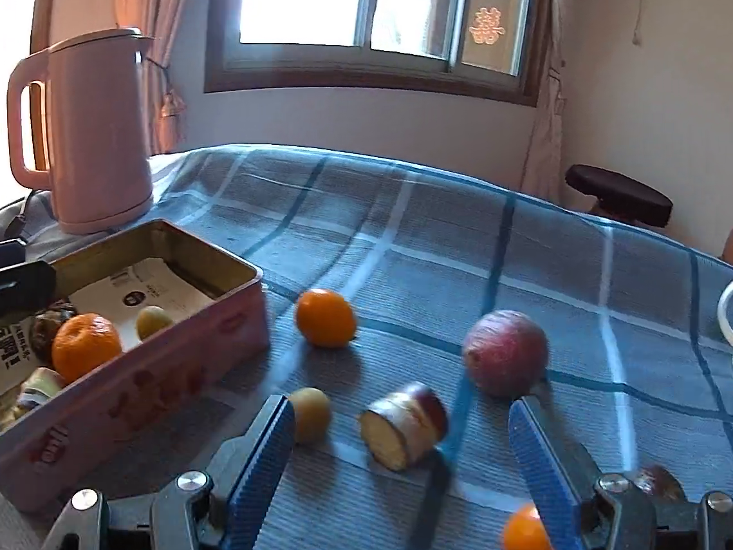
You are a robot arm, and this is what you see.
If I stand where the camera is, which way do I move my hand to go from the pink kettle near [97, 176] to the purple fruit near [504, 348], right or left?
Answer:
Right
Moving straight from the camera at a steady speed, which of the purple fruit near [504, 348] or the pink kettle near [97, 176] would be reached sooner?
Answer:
The purple fruit
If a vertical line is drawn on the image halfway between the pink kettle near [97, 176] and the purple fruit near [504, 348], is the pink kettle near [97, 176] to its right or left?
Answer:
Left
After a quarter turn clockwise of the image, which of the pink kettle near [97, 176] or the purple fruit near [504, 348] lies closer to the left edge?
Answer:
The purple fruit
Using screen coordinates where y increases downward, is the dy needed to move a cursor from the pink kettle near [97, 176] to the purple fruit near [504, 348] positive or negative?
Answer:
Positive
